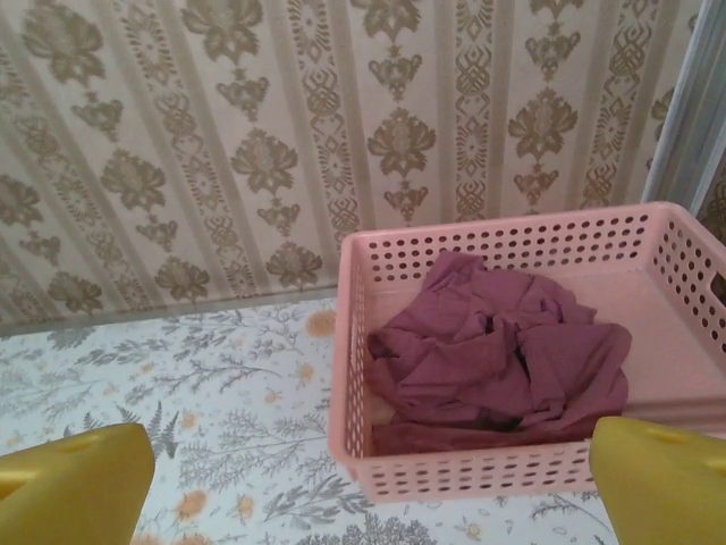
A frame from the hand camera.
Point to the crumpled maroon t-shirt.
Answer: (x=499, y=358)
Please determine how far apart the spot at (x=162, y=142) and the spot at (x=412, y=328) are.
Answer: 30.6cm.
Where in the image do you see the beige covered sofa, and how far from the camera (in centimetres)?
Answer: I'd need a view that shows the beige covered sofa, and this one doesn't.
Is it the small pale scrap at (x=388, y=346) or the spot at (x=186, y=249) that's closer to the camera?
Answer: There isn't a small pale scrap in this view.
